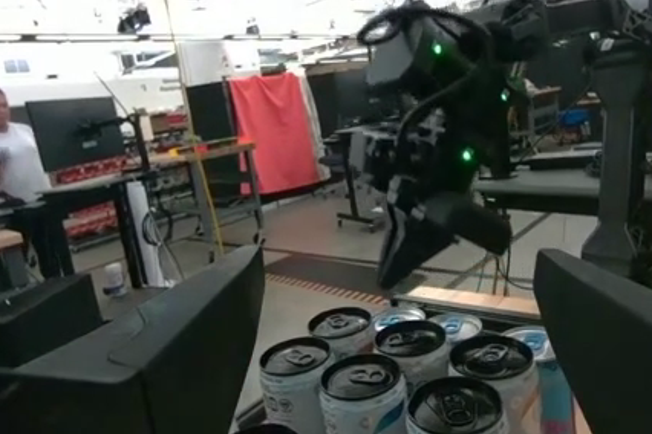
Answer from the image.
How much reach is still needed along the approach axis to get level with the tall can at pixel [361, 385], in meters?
0.157 m
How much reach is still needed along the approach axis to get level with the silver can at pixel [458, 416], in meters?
0.115 m
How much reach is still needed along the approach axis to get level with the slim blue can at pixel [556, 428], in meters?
0.177 m
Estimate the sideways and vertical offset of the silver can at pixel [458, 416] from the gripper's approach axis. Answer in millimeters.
right by 46 mm / down by 159 mm
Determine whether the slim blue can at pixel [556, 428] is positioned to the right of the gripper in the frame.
yes
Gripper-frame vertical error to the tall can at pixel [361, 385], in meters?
down by 0.176 m
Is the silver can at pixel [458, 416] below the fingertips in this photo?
yes
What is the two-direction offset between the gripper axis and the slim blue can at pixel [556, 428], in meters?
right by 0.135 m / down by 0.234 m
